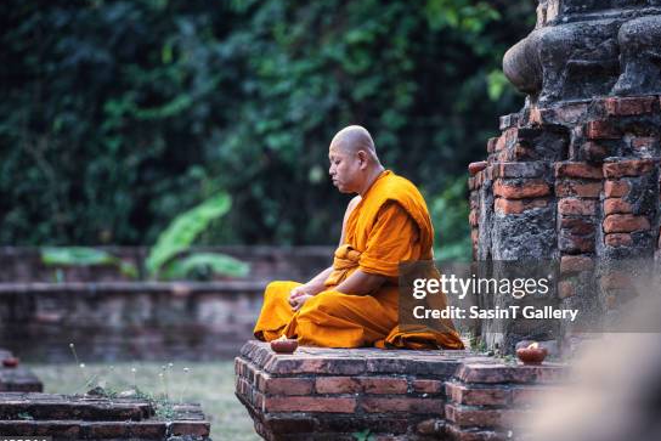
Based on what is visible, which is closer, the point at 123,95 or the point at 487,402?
the point at 487,402

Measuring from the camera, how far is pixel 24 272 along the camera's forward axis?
28.3 meters

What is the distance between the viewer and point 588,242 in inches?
347

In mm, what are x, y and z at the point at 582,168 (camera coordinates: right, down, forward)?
(956, -198, 8788)

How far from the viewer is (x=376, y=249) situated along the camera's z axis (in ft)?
32.1

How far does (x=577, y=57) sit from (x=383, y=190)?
50.0 inches

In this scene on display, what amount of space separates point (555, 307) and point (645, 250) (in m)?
0.54

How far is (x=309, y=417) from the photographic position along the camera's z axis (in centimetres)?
854

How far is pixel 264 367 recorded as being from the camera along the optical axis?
29.1ft

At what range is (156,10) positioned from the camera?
108ft

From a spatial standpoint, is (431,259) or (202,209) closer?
(431,259)

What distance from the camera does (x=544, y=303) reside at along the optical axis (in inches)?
354

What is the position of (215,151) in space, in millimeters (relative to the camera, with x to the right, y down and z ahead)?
(-1590, -959, 32092)

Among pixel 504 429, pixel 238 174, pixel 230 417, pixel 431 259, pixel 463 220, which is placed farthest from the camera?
pixel 238 174

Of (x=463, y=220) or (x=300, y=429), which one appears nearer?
(x=300, y=429)

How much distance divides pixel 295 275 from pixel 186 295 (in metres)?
4.50

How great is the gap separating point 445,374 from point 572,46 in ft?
4.74

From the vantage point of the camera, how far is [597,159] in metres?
8.73

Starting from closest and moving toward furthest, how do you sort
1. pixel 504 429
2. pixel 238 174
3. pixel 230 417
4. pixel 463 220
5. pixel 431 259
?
pixel 504 429 → pixel 431 259 → pixel 230 417 → pixel 463 220 → pixel 238 174

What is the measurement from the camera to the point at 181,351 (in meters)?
23.6

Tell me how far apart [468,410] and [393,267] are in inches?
64.8

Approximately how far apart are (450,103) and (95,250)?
607 centimetres

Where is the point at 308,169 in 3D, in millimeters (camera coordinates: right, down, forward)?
(-306, -695, 31561)
